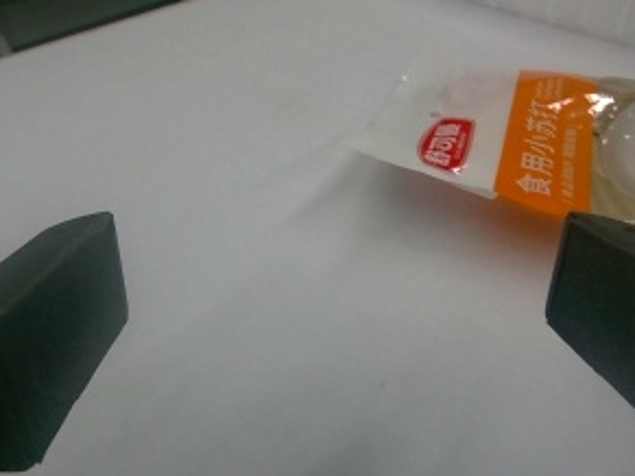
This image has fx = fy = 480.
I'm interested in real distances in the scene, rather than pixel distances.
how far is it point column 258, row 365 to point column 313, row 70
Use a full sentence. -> The Euclidean distance from point column 258, row 365 to point column 313, row 70 measures 22.9 cm.
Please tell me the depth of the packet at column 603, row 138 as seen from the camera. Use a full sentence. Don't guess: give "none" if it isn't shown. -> From where the picture was taken, the packet at column 603, row 138 is about 22.0 cm away.
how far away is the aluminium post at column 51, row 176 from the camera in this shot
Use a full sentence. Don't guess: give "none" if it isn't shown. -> none
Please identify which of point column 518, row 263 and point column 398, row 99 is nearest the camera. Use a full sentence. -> Depth-wise, of point column 518, row 263 and point column 398, row 99, the nearer is point column 518, row 263.
